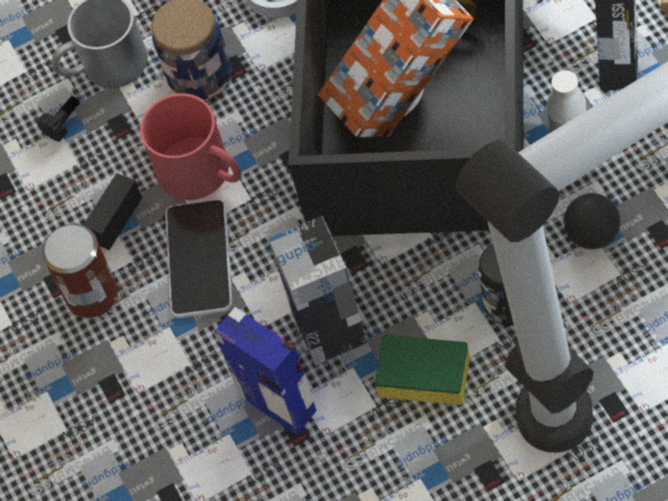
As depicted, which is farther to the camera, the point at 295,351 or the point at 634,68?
the point at 634,68

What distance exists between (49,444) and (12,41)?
585 mm

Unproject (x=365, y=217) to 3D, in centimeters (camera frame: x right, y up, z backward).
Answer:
(3.7, 3.9, -271.2)

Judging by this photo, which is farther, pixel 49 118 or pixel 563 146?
pixel 49 118

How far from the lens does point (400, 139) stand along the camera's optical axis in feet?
9.20

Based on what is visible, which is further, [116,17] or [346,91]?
[116,17]

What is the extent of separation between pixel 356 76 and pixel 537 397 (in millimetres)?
482

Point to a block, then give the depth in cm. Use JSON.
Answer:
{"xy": [113, 210], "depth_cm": 276.4}

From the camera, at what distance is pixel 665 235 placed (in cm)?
269.4

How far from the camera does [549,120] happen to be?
2705 mm

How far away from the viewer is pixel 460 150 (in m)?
2.59

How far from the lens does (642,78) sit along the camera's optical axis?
7.341 feet

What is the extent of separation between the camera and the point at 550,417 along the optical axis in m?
2.53

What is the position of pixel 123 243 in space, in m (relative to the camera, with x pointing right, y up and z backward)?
(-0.257, 0.009, -2.789)

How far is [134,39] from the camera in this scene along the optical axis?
2853mm

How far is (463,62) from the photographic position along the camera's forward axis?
9.341ft

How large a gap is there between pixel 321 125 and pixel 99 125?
0.947ft

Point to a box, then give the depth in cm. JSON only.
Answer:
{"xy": [392, 63], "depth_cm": 268.1}

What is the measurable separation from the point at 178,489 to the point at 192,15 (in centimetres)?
59.2
